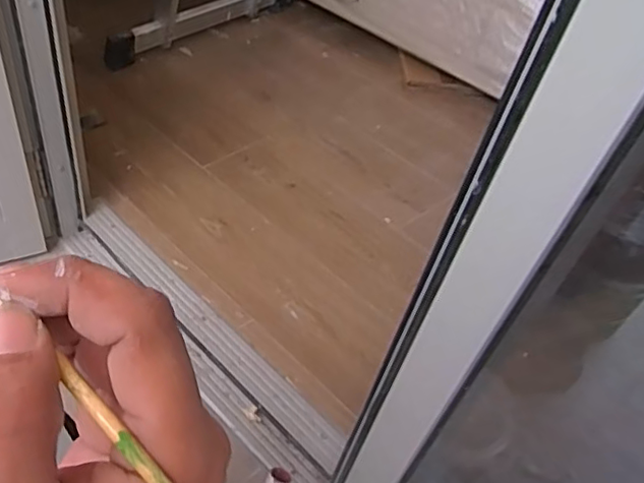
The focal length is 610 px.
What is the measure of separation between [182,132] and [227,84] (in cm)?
24.6

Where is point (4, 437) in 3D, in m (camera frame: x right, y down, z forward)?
(-0.076, 0.047, 0.132)

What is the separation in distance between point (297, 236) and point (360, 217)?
159mm

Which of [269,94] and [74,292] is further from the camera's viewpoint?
[269,94]

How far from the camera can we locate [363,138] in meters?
1.571

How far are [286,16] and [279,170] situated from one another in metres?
0.759

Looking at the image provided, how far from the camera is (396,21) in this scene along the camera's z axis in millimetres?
1809

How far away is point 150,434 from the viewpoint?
15.2cm

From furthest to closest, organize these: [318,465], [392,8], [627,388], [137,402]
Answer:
[392,8]
[627,388]
[318,465]
[137,402]

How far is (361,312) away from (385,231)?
0.777ft

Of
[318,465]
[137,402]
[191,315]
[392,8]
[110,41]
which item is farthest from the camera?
[392,8]

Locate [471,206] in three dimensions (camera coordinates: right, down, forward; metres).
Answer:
(0.101, -0.022, 0.457)

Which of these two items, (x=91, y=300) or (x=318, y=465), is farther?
(x=318, y=465)

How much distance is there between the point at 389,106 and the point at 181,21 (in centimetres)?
61.4

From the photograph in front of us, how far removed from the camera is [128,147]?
1.375 m

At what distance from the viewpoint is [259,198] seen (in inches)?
53.19

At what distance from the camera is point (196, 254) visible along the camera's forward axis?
1.185 meters

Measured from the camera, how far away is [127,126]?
4.689 feet

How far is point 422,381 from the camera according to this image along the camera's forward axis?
1.765 feet

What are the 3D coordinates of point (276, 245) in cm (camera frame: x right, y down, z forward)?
(-9.9, 1.1, 124.5)

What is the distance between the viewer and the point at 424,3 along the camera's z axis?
1.699 m

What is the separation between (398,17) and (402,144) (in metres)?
0.434

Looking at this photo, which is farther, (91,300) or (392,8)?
(392,8)
